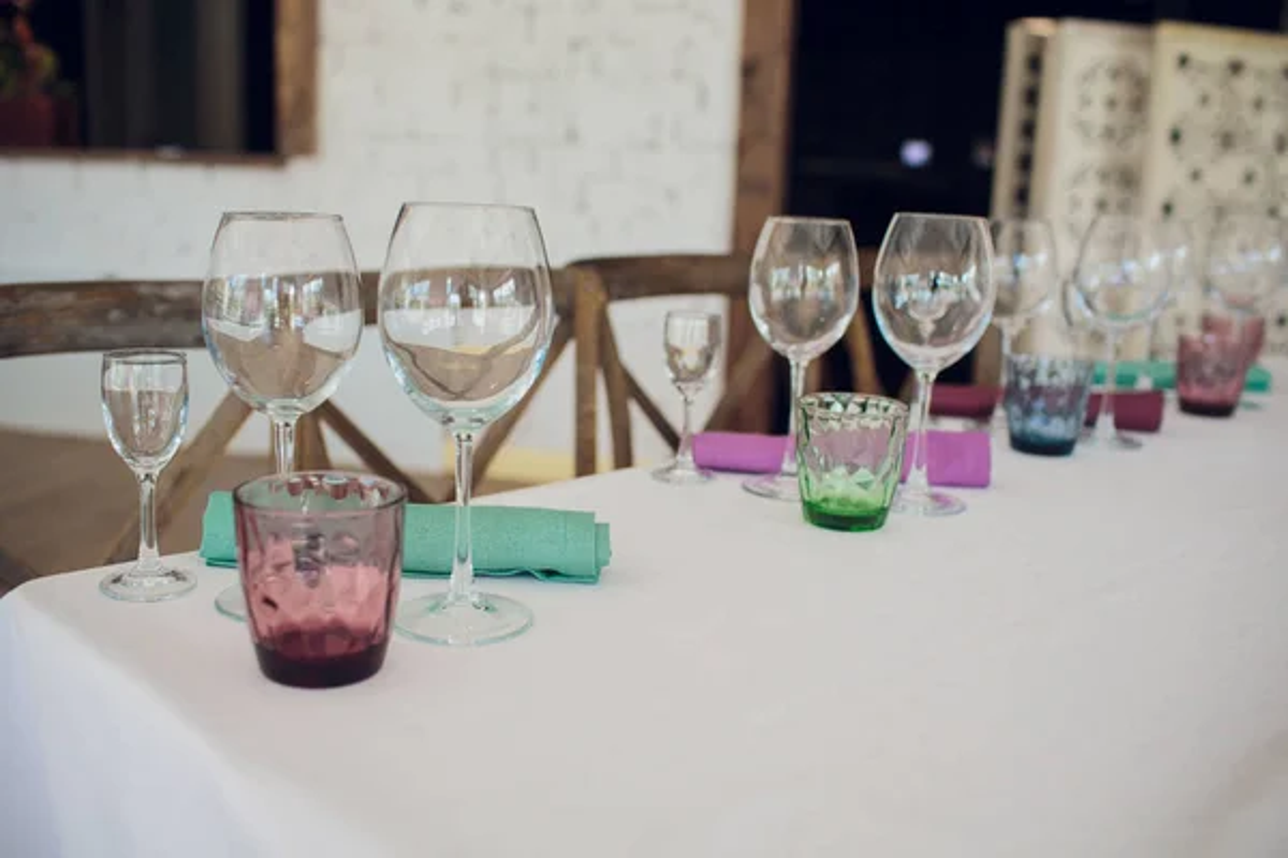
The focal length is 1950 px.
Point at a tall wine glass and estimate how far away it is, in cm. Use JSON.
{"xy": [466, 367], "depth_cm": 97.9}
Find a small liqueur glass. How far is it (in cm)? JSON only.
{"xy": [144, 455], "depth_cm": 104.5}
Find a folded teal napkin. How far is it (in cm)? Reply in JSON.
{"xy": [488, 526], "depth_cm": 105.8}
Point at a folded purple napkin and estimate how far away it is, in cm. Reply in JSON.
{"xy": [771, 449], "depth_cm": 134.3}
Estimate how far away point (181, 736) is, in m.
0.849
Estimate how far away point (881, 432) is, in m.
1.151
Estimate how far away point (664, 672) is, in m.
0.919
